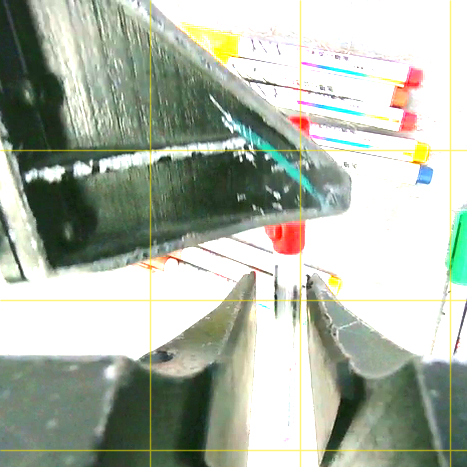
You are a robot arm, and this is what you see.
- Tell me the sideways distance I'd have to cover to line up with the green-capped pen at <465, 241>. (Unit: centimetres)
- That's 9.5 cm right.
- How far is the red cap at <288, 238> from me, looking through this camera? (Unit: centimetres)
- That's 12.5 cm.
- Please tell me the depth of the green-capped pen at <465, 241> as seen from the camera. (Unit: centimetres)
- About 20.3 cm.
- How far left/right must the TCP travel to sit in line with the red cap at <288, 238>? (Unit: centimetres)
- Estimate: 0.3 cm right.
